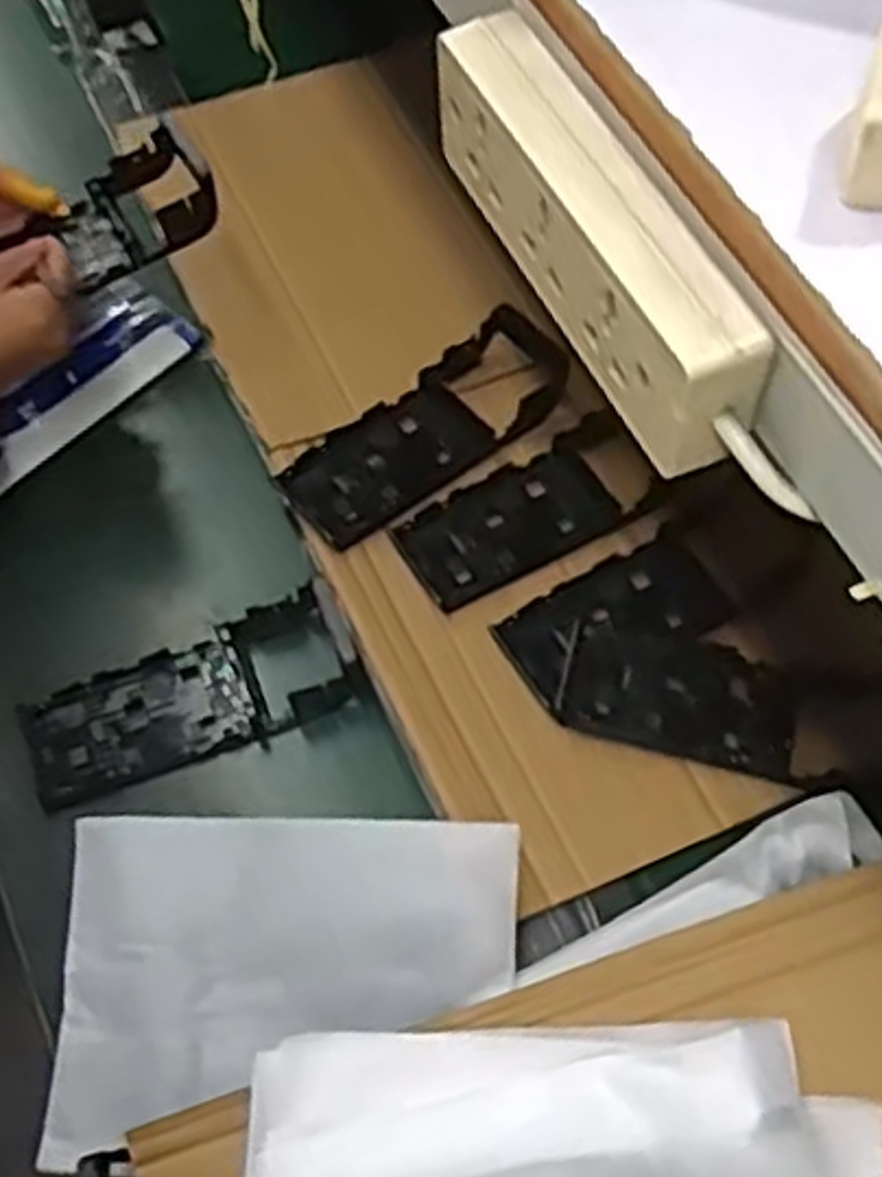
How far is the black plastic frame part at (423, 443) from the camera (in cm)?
87.1
